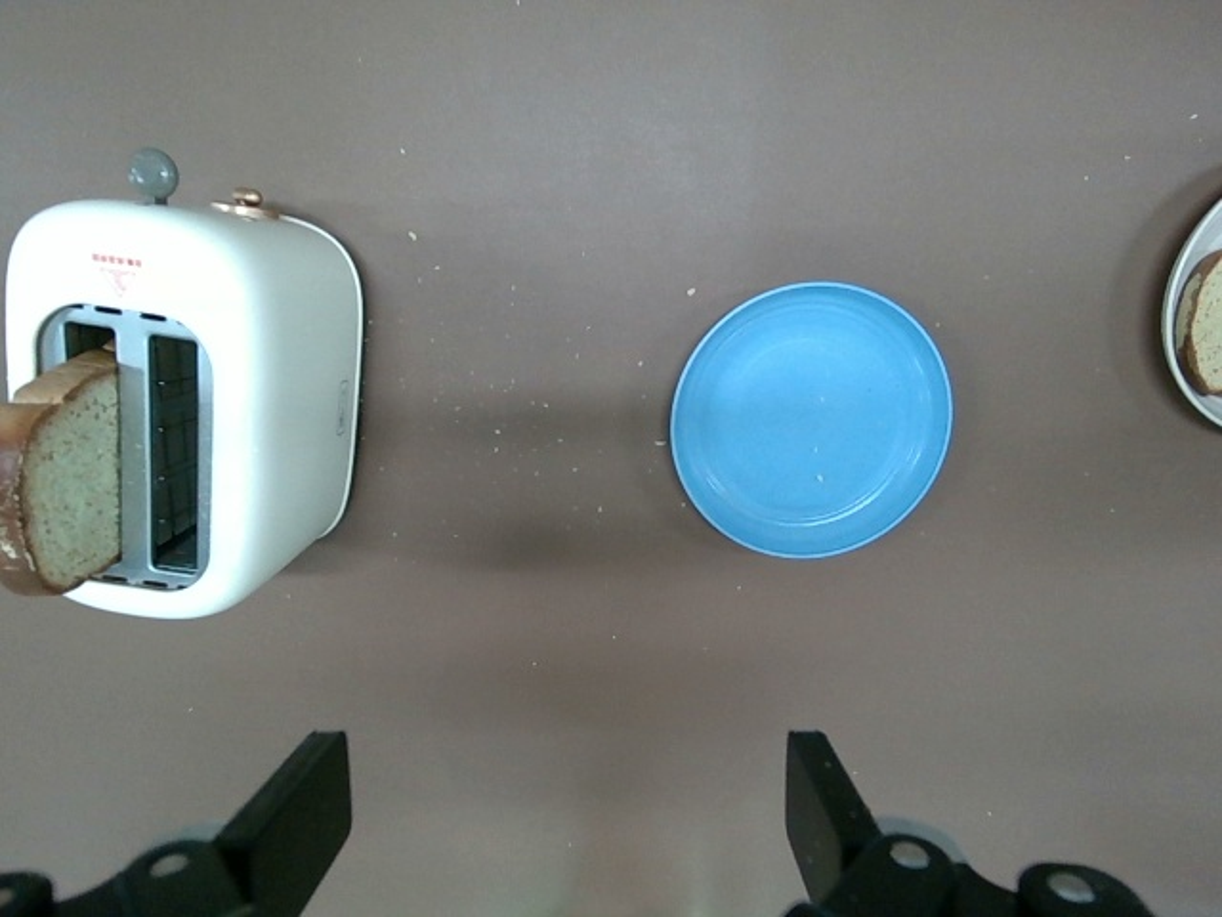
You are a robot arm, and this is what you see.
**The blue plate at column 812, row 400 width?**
Around 20.0 cm, I'd say.

